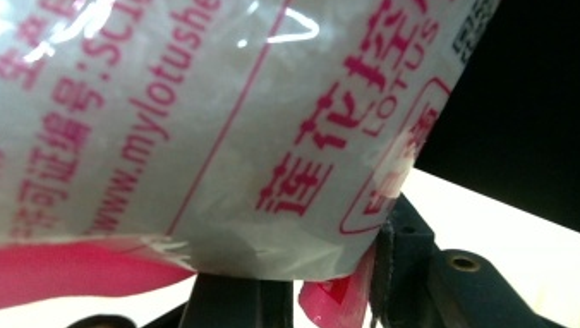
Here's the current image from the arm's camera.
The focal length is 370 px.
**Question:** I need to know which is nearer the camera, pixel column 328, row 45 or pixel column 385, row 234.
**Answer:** Between pixel column 328, row 45 and pixel column 385, row 234, the lens is nearest to pixel column 328, row 45.

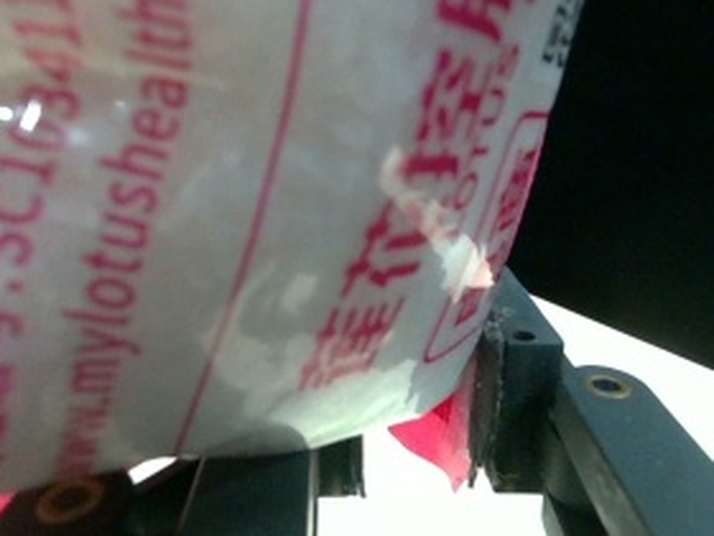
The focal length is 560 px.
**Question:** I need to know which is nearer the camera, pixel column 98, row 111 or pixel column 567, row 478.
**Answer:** Between pixel column 98, row 111 and pixel column 567, row 478, the lens is nearest to pixel column 98, row 111.

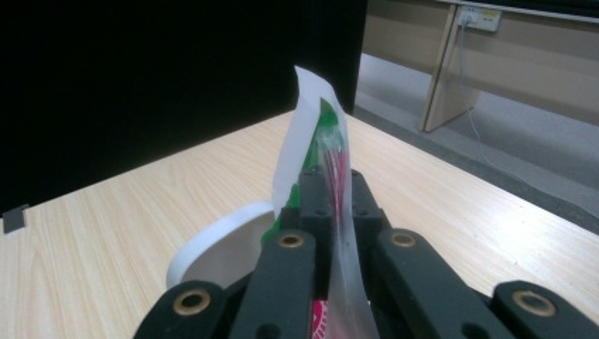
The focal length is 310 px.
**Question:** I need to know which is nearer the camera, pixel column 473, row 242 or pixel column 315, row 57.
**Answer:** Between pixel column 473, row 242 and pixel column 315, row 57, the lens is nearest to pixel column 473, row 242.

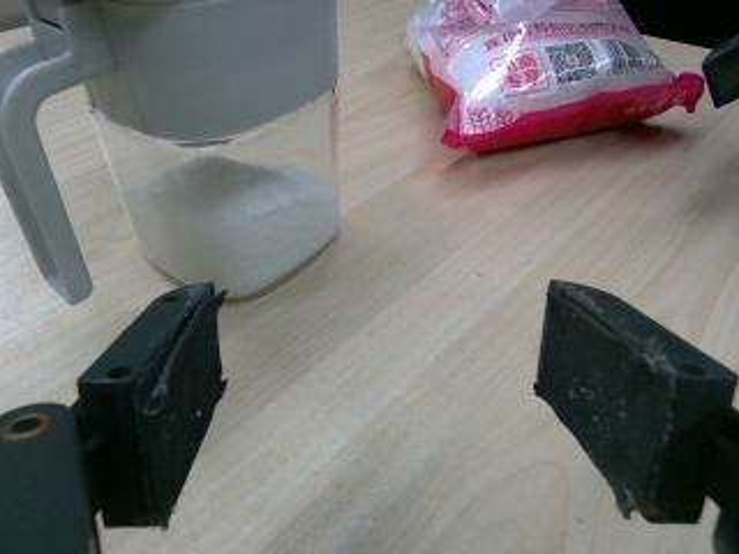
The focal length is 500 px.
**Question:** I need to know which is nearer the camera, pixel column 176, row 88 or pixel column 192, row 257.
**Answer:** Between pixel column 176, row 88 and pixel column 192, row 257, the lens is nearest to pixel column 176, row 88.

